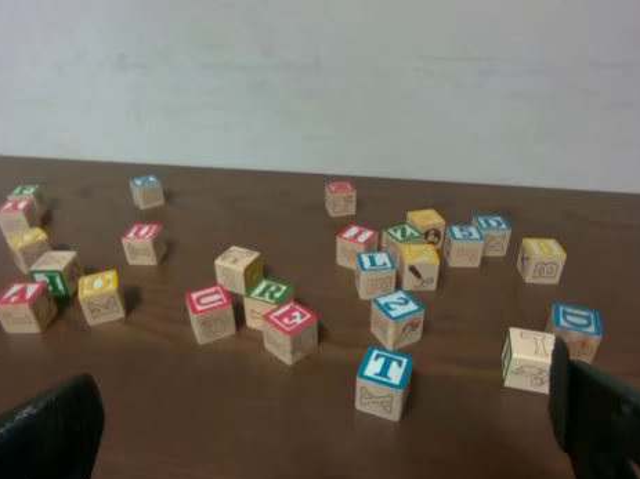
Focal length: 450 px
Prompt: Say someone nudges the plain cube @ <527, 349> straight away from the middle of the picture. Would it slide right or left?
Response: right

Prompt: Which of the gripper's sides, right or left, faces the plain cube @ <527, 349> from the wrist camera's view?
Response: right

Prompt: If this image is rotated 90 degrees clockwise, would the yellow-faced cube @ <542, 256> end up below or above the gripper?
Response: below

